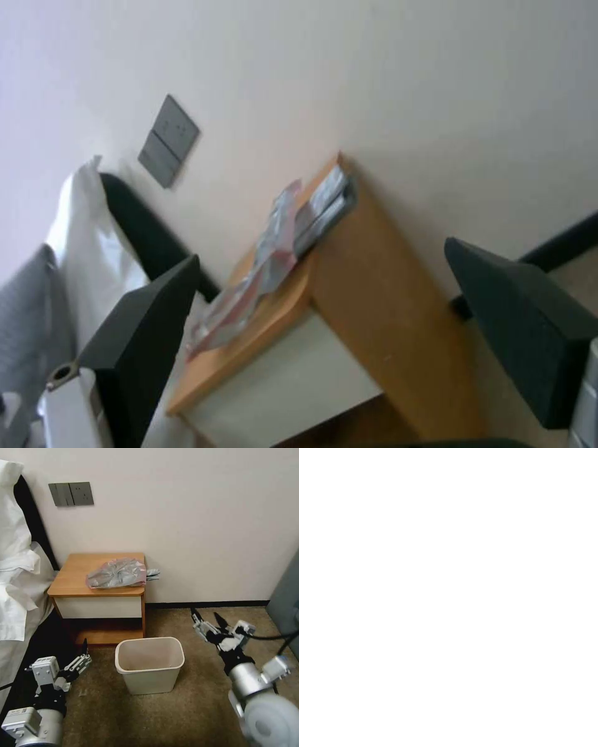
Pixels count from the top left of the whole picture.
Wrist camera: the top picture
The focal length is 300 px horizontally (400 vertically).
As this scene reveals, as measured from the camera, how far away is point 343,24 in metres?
0.535

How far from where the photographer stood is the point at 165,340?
0.099 metres

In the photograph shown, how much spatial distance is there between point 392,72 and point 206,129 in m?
0.406

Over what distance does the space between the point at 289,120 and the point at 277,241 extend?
1.006 ft

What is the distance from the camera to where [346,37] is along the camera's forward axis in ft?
1.778

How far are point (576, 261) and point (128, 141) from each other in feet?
3.301

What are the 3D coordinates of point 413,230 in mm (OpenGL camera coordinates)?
(250, -10, -670)

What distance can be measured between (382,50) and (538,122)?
29.0 centimetres

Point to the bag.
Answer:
(262, 281)

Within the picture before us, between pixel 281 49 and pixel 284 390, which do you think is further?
pixel 281 49

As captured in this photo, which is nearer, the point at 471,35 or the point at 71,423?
the point at 71,423

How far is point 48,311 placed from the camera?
0.627 meters

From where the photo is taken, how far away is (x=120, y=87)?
2.274 feet

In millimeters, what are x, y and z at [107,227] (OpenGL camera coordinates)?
(-477, -7, -746)

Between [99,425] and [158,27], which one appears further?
[158,27]

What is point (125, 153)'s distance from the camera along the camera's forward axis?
76.3 centimetres

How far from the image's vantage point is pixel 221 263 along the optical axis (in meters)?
0.845

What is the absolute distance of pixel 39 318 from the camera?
614mm
